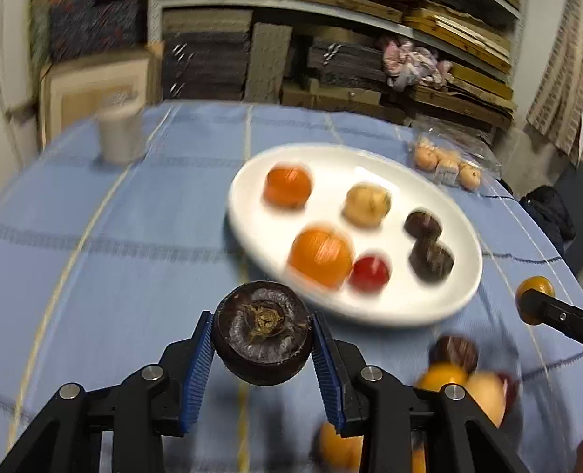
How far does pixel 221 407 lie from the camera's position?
14.7 cm

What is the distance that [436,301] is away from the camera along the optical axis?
0.728 ft

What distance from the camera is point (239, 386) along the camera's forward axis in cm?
15.9

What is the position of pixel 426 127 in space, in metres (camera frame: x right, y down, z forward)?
(0.240, -0.190, 0.437)

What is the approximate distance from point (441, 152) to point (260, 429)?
0.486 m

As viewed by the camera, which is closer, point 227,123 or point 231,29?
point 227,123

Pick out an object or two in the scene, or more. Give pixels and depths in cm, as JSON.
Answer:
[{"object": "dark brown fruit", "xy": [263, 333], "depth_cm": 10.0}, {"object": "white plate", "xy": [252, 190], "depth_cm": 27.7}, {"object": "pale cup", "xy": [118, 135], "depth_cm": 29.2}, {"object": "blue tablecloth", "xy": [99, 256], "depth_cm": 21.1}]

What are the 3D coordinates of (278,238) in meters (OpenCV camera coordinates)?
(-0.011, 0.002, 0.253)

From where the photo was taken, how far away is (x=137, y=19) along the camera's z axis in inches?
34.83

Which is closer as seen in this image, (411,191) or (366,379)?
(366,379)

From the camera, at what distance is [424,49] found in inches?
42.85

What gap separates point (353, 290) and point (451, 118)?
1473 millimetres

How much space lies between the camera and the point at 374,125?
56.8 centimetres

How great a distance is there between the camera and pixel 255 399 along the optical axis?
0.508 feet

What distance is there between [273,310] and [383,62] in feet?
4.608

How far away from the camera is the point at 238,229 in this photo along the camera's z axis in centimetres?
21.2

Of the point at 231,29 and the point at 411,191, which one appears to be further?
the point at 231,29

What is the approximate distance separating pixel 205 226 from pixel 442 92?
1.395 meters
